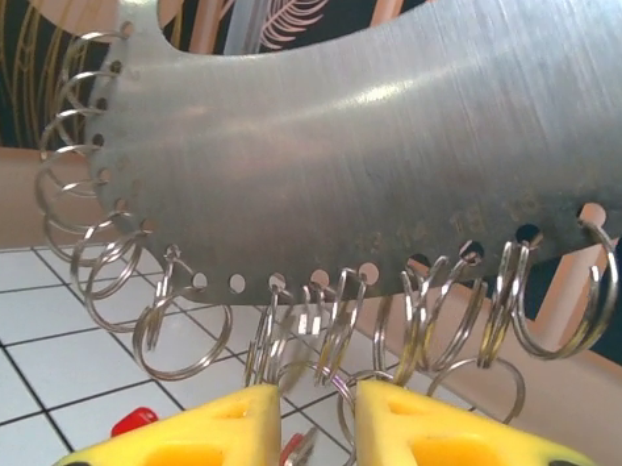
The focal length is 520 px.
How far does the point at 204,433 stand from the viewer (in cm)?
7.2

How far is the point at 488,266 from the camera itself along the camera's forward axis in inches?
3.52

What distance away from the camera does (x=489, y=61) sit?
0.286 feet

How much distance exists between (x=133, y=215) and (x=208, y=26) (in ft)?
2.58

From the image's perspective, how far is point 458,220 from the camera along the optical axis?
91mm

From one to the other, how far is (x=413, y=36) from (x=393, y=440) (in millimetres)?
68

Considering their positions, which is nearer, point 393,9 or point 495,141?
point 495,141

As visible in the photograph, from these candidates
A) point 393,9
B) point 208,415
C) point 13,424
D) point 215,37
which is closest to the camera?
point 208,415

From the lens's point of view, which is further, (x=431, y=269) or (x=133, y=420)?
(x=133, y=420)

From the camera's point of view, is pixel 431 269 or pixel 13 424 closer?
pixel 431 269

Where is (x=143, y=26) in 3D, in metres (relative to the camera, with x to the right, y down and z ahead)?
(-0.040, -0.049, 0.122)

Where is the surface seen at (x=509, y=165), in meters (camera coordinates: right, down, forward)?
(0.033, -0.011, 0.087)

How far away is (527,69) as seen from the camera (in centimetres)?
8.5

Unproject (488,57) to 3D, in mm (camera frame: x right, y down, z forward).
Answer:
(30, -30, 87)

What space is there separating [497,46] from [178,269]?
0.08m

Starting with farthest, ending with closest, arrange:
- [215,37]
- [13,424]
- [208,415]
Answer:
[215,37]
[13,424]
[208,415]

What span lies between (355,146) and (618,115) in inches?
1.70

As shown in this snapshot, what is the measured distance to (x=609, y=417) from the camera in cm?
54.6

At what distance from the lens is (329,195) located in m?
0.10

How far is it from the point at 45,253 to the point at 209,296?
0.64m

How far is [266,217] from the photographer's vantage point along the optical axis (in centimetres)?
10.7

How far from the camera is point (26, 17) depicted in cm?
64.0
